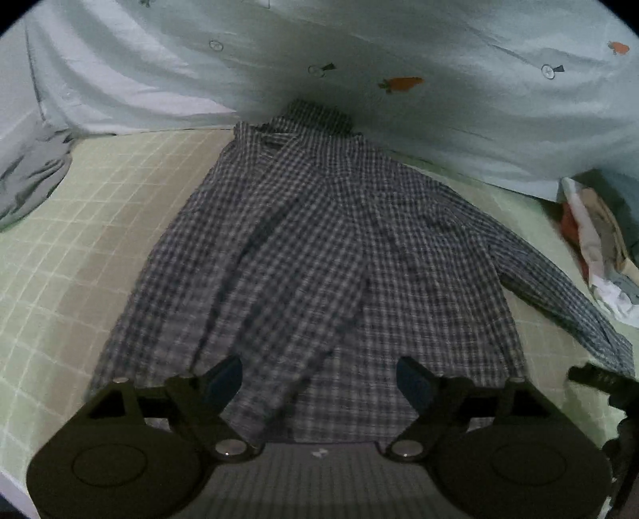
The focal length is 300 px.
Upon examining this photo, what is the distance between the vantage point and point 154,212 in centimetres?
31.6

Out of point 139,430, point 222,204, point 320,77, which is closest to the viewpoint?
point 139,430

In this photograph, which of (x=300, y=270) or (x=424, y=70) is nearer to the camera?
(x=300, y=270)

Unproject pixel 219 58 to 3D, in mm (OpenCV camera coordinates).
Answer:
(-182, -401, 391)

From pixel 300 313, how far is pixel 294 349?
0.034 m

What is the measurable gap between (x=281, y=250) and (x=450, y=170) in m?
0.437

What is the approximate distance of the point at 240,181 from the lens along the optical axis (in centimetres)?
32.7

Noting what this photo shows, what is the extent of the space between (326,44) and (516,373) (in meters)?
0.501

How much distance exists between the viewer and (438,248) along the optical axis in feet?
1.087

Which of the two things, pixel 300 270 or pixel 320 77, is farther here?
pixel 320 77

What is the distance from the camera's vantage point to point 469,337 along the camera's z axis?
0.865ft

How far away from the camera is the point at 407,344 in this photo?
25.3 cm

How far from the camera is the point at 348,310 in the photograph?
10.19 inches

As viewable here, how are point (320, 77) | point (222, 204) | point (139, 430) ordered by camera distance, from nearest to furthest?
point (139, 430), point (222, 204), point (320, 77)

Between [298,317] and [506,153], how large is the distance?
0.518 m

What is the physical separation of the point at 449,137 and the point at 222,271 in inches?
18.45

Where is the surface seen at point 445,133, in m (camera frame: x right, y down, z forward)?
(0.226, -0.275, 0.457)

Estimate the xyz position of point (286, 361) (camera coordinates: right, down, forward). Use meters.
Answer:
(-0.026, 0.059, 0.217)

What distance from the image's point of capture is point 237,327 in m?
0.213

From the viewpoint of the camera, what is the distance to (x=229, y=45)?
36.7 cm

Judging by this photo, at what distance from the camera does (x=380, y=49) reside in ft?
1.091

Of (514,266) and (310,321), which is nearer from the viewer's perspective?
(310,321)

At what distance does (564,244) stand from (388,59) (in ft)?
1.635
